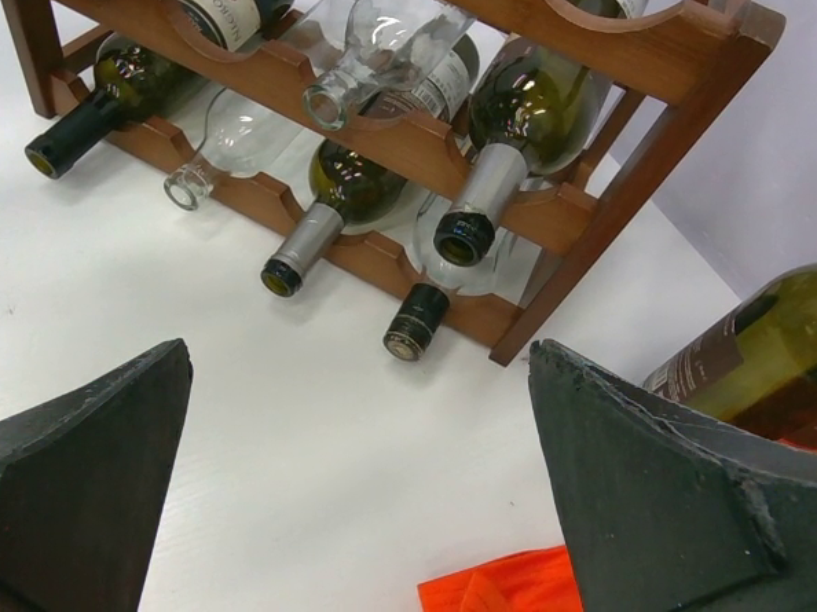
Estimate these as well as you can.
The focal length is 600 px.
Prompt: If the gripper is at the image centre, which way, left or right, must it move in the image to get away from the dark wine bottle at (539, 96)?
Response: Left.

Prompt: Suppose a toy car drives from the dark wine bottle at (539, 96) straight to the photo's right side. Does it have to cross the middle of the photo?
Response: No.

